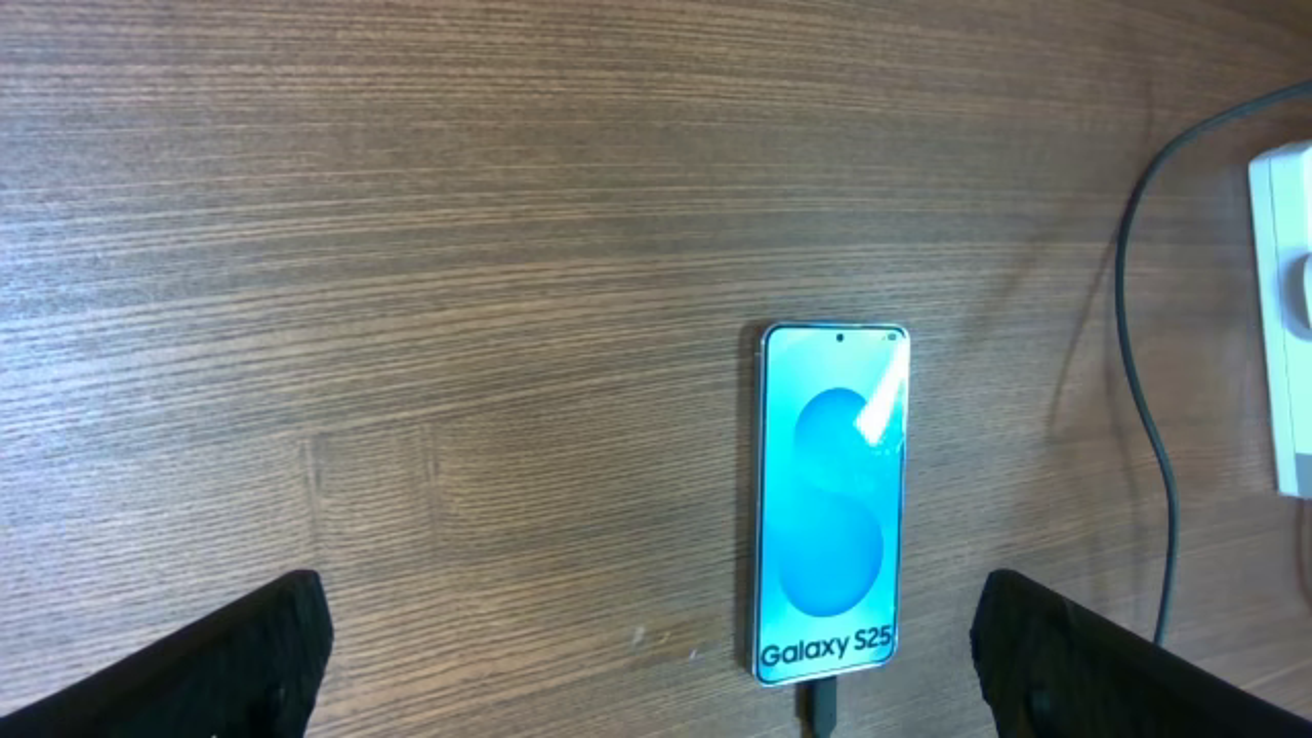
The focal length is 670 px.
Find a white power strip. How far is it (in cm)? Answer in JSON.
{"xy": [1282, 167], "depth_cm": 35.6}
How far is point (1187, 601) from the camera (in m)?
0.373
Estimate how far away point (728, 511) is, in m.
0.263
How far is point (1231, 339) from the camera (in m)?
0.374
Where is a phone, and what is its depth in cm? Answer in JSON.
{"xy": [835, 367], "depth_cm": 26.7}
